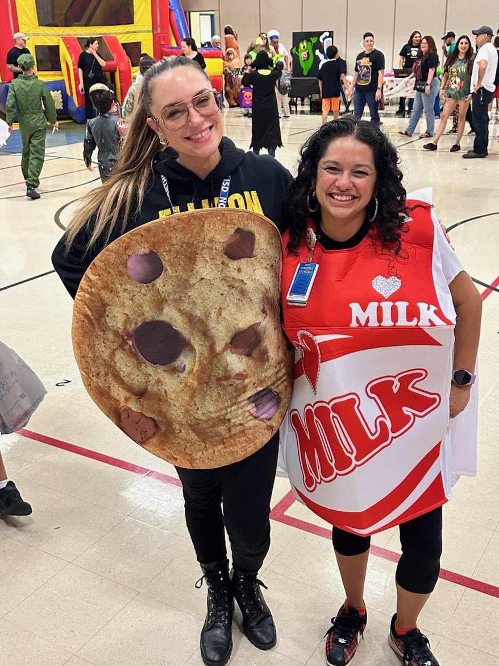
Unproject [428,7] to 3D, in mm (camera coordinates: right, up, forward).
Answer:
(4697, 8531, 17056)

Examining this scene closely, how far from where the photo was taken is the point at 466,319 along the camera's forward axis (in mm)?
1605

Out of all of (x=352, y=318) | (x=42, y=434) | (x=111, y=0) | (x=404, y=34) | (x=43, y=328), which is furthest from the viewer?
(x=404, y=34)

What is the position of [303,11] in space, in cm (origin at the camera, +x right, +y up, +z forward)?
(156, 922, 1866)

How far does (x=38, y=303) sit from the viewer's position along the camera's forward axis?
15.2ft

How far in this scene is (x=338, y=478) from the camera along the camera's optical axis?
167 centimetres

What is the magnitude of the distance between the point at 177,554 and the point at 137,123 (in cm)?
147

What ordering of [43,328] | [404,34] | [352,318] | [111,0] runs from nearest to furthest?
[352,318], [43,328], [111,0], [404,34]

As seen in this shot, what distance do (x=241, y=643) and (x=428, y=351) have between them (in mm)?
1077

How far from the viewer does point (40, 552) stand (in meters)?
2.35

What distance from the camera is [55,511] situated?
257 cm

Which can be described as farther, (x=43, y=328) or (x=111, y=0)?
(x=111, y=0)

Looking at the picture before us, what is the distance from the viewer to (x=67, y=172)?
9457mm

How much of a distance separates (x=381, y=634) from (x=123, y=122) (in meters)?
5.24

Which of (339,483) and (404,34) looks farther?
(404,34)

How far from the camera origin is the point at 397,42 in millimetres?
17712

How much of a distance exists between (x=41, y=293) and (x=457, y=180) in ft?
17.9

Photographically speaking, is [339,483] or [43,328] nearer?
[339,483]

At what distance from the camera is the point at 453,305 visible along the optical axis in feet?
5.19

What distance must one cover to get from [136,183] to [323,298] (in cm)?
56

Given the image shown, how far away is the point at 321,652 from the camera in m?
1.91

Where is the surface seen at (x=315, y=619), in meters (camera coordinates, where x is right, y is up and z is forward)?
(0.21, -0.89, 2.03)

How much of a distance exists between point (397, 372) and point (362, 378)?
9 centimetres
